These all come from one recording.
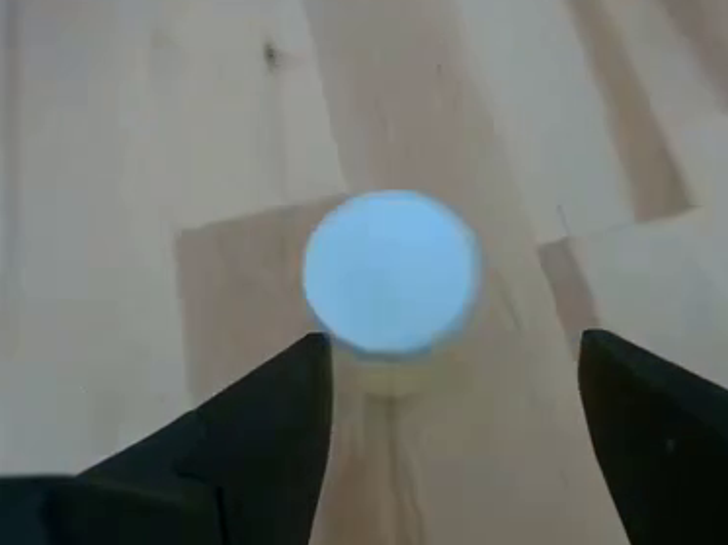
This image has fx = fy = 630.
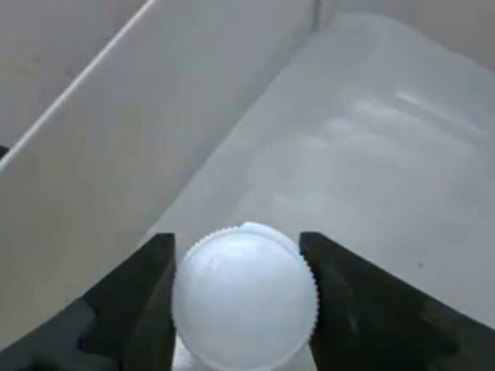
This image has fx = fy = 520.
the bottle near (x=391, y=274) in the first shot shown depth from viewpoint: 9.6 centimetres
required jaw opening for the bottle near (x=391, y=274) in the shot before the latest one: 2.7 centimetres
